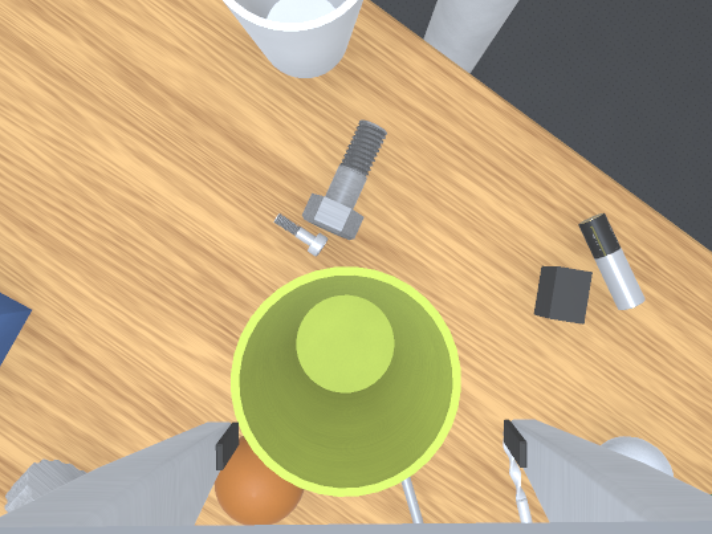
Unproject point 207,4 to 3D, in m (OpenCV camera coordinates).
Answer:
(-0.077, -0.135, 0.318)

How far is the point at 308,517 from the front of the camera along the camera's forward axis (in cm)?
32.1

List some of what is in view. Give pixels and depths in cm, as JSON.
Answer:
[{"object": "battery", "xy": [611, 261], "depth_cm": 30.9}, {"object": "cup", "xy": [345, 382], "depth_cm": 31.7}, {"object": "block", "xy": [562, 294], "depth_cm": 29.9}, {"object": "bolt", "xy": [302, 235], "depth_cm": 31.1}, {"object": "ball", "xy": [253, 489], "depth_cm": 27.6}]

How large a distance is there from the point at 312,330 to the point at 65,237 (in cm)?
13.4

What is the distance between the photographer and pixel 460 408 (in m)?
0.322

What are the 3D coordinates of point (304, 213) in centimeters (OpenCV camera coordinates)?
(-2.6, -2.6, 30.5)

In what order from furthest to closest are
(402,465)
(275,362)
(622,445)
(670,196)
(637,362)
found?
(670,196)
(637,362)
(622,445)
(275,362)
(402,465)

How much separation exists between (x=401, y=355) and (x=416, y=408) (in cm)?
5.3

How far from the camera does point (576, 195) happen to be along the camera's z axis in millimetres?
323

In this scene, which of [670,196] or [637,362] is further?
[670,196]

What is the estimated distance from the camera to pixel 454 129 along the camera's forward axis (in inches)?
12.65

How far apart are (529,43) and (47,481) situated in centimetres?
97.6

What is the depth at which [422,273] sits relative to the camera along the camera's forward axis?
321mm

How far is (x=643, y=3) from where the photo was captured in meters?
1.025

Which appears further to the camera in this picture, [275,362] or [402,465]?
[275,362]

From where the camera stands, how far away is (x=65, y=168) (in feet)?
1.040

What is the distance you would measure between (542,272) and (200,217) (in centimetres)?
18.0

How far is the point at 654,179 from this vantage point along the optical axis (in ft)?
3.370
